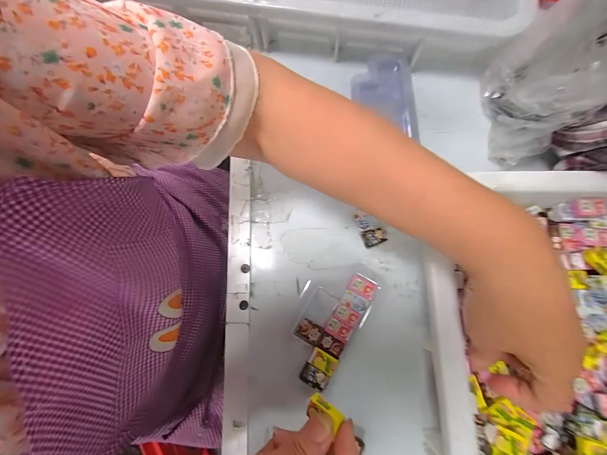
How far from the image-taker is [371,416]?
0.846ft

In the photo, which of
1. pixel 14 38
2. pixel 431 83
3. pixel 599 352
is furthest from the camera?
pixel 431 83

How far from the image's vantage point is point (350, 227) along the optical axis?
30.0 centimetres

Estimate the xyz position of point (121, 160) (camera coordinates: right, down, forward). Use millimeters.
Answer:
(-150, -55, 218)

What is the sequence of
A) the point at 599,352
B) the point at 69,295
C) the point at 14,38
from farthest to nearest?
the point at 599,352, the point at 69,295, the point at 14,38

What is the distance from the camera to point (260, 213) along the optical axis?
1.005 ft

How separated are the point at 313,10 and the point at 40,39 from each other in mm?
263

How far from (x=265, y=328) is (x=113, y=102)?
0.758 ft

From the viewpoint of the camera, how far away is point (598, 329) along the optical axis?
23.3cm

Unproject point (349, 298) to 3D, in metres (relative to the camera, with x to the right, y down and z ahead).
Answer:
(0.048, 0.074, 0.276)

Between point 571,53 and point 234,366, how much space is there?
1.430ft

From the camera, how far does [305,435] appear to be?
6.92 inches

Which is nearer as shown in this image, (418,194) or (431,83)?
(418,194)

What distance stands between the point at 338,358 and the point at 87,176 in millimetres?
253

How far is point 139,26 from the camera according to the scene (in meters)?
0.143

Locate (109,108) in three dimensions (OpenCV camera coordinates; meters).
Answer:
(-0.104, -0.064, 0.142)

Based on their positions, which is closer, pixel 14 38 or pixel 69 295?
pixel 14 38

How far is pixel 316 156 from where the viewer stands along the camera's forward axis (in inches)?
7.18

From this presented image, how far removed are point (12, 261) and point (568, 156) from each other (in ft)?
1.507

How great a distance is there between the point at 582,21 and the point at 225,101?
320 millimetres

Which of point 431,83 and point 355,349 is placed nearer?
point 355,349

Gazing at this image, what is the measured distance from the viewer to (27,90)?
0.120 metres

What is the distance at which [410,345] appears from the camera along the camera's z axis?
0.874 feet
